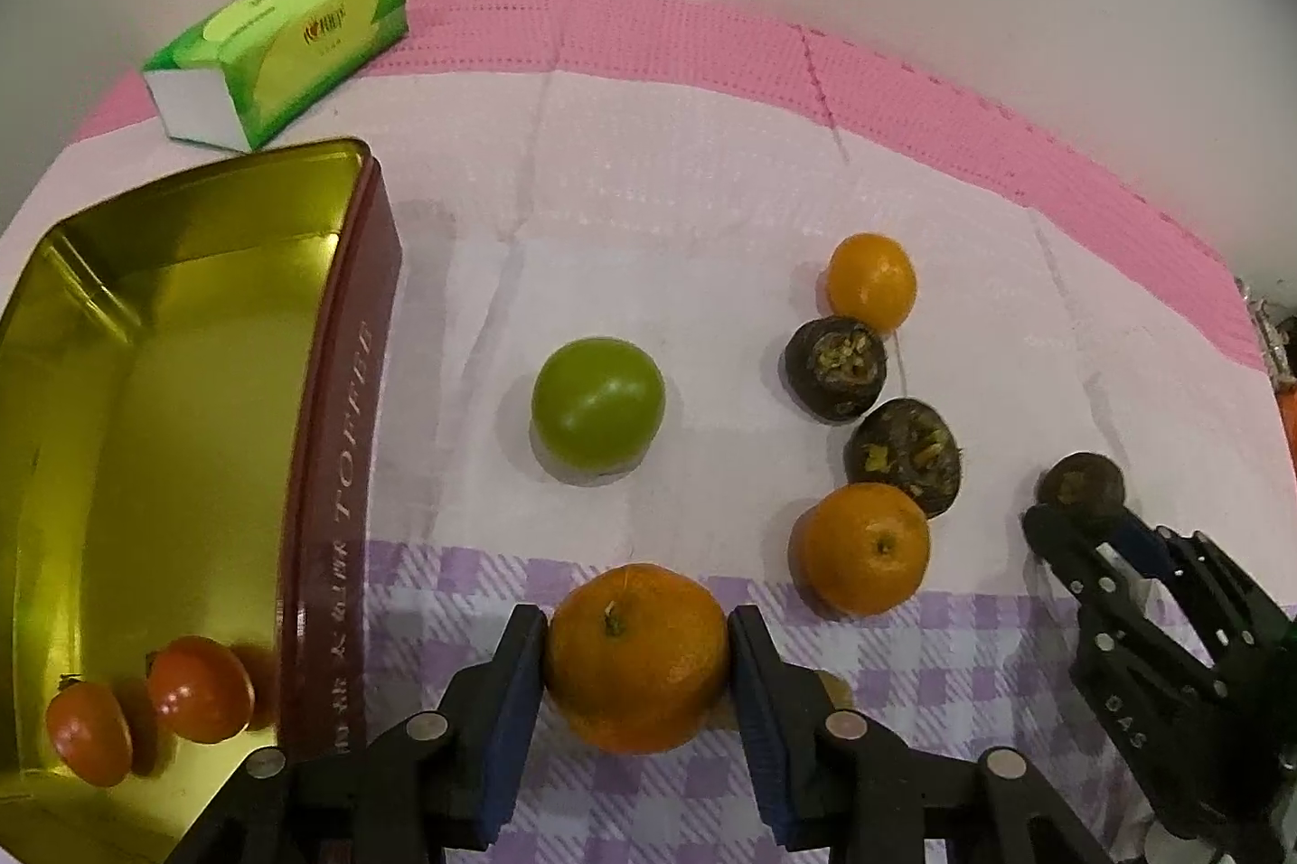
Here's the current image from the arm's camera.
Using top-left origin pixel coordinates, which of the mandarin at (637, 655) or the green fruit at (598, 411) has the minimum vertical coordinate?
the green fruit

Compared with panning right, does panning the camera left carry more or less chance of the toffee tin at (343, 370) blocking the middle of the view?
more

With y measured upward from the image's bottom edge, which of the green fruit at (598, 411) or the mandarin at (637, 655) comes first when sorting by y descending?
the green fruit

